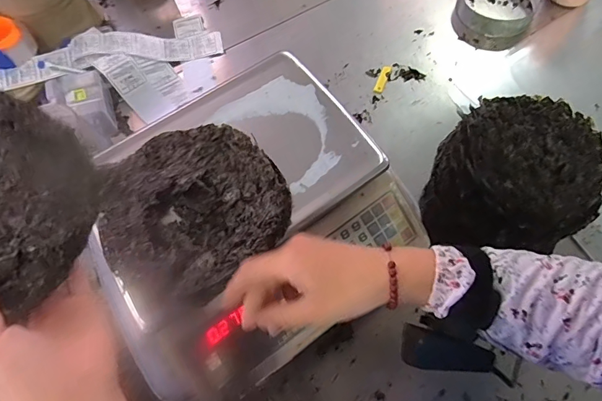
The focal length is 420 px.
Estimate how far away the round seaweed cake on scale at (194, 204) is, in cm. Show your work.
Endpoints: (99, 218), (290, 217)
Actual span ≈ 21.1 cm
Span in pixels = √((290 - 99)² + (218 - 217)²) = 191 px
Distance from the camera = focal length · actual span / span in pixels = 420 · 21.1 / 191 = 46.4 cm
